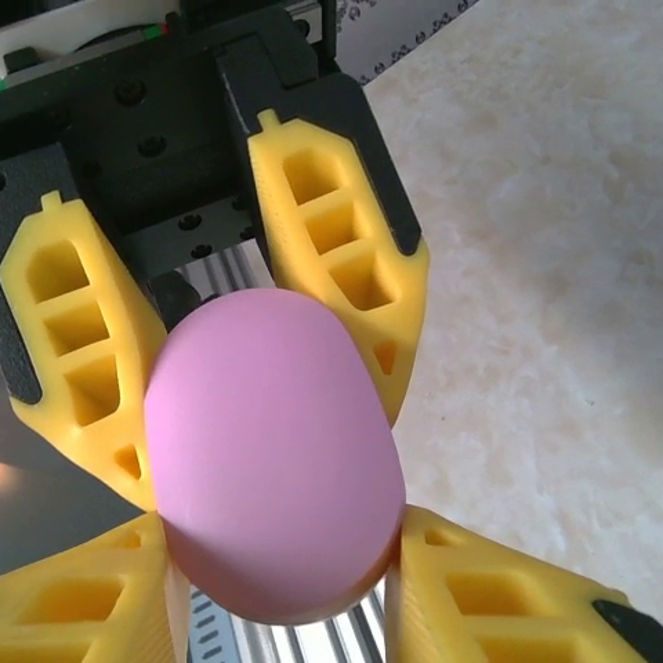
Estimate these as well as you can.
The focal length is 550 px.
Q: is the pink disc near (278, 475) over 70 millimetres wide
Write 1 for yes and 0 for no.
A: 0
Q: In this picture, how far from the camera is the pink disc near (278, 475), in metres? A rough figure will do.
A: The depth is 0.08 metres.
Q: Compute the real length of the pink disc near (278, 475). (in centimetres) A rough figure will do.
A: Roughly 5 centimetres.
